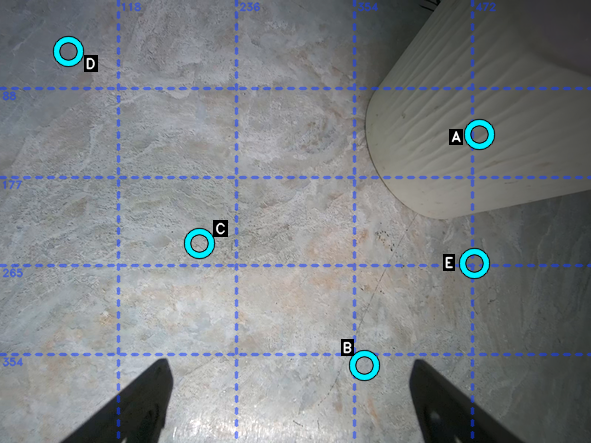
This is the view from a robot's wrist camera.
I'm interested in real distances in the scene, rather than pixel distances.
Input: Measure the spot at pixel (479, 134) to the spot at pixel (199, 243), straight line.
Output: About 27.5 cm
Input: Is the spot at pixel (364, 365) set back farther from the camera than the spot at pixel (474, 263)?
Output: No
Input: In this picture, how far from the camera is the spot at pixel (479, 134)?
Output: About 22.1 cm
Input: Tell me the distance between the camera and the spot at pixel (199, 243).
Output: About 25.0 cm
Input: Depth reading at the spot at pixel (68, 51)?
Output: About 24.8 cm
